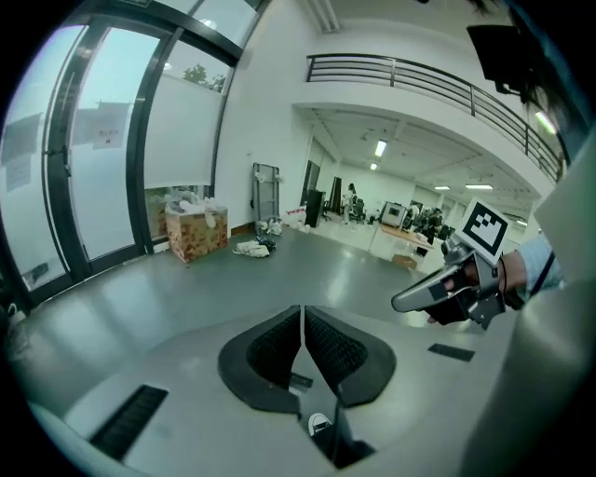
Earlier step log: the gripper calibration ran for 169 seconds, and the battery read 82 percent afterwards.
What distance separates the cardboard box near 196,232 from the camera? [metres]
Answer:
The estimated depth of the cardboard box near 196,232 from the camera is 1.19 m.
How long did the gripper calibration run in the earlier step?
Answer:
The gripper calibration ran for 169 seconds.
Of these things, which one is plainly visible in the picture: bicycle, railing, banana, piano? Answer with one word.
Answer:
Railing
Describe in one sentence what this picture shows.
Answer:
A fisheye view past a pair of black gripper jaws shows a bright indoor space with glass doors, an upper balcony, and a hand at the right holding a device with a black-and-white square marker.
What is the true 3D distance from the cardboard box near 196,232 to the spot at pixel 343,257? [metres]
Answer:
distance from the cardboard box near 196,232 to the spot at pixel 343,257 is roughly 1.84 m
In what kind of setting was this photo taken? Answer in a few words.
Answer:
A large indoor workspace
